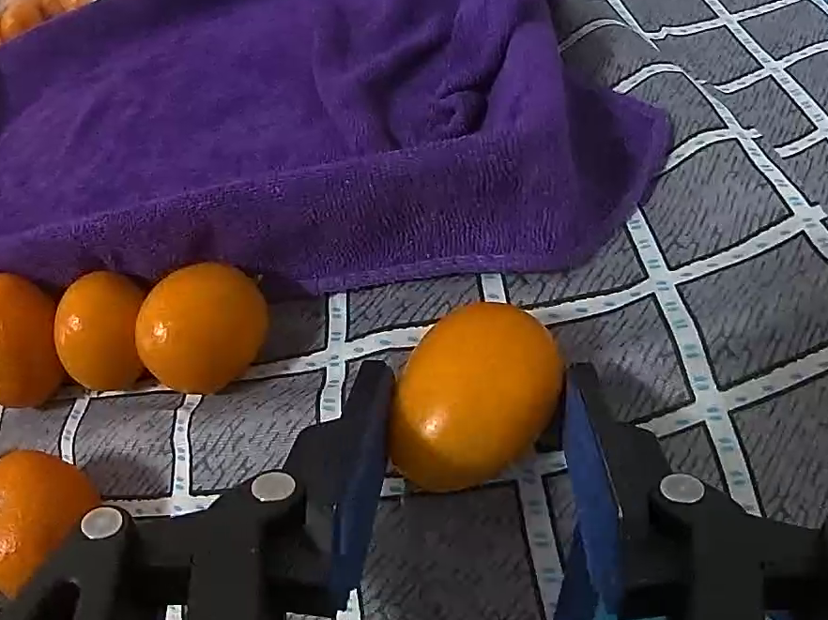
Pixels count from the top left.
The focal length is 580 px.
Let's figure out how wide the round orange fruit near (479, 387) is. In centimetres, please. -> 2.9
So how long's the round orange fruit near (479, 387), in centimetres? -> 4.0
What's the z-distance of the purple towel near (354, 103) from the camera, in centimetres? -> 19.1
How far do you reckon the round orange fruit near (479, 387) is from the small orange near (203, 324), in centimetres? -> 7.1
